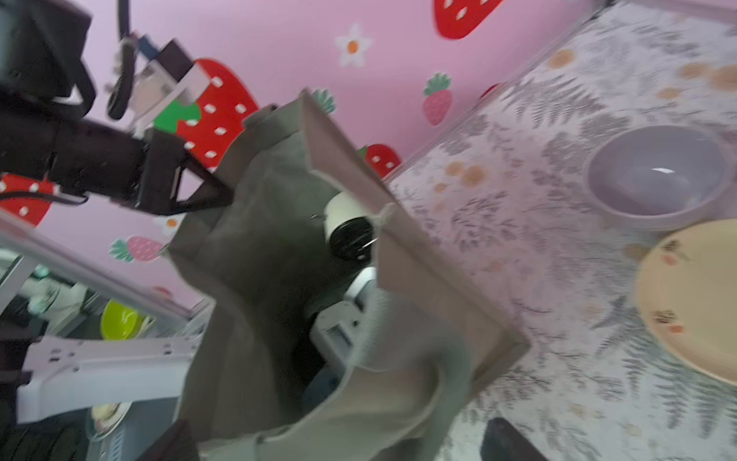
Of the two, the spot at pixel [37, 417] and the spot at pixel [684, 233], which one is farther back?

the spot at pixel [684, 233]

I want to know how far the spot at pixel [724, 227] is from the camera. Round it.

~38 cm

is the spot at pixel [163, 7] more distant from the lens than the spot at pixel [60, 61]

yes

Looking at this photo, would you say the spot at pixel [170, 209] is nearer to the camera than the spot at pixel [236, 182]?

yes

